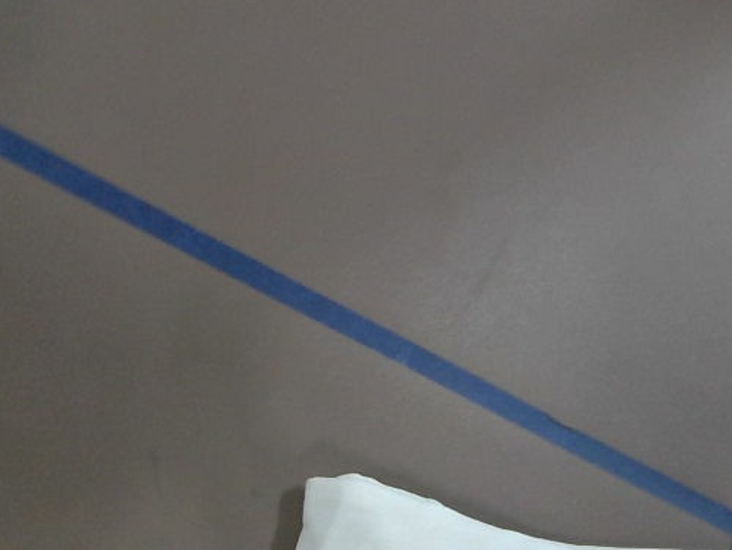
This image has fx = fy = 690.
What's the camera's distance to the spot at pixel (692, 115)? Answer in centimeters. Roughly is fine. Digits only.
36
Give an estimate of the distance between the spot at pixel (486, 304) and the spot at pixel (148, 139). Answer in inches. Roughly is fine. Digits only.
6
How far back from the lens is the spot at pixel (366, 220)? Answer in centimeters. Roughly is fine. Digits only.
27
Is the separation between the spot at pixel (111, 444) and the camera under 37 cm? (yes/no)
yes
